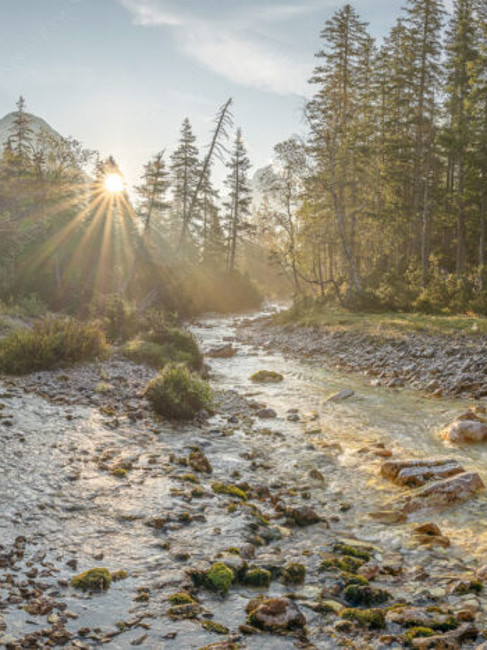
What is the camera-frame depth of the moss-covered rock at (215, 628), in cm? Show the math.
Edge pixels: (200, 623), (230, 632)
Real span across the line of sight ≈ 24.9 cm
Span in pixels = √((230 - 200)² + (632 - 623)²) = 31 px
Focal length ≈ 510 px
Depth = focal length · real span / span in pixels = 510 · 24.9 / 31 = 409.6 cm
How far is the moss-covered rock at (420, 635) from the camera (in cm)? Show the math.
Edge pixels: (405, 645), (430, 628)
Real span across the line of sight ≈ 24.8 cm
Span in pixels = √((430 - 405)² + (645 - 628)²) = 30 px
Depth = focal length · real span / span in pixels = 510 · 24.8 / 30 = 421.6 cm
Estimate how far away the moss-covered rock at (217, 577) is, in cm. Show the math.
Edge pixels: (218, 562), (218, 592)
Real span across the line of sight ≈ 28.8 cm
Span in pixels = 592 - 562 = 30 px
Depth = focal length · real span / span in pixels = 510 · 28.8 / 30 = 489.6 cm
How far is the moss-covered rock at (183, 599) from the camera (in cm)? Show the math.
Edge pixels: (167, 600), (195, 598)
Real span across the line of sight ≈ 24.1 cm
Span in pixels = √((195 - 167)² + (600 - 598)²) = 28 px
Depth = focal length · real span / span in pixels = 510 · 24.1 / 28 = 439.0 cm
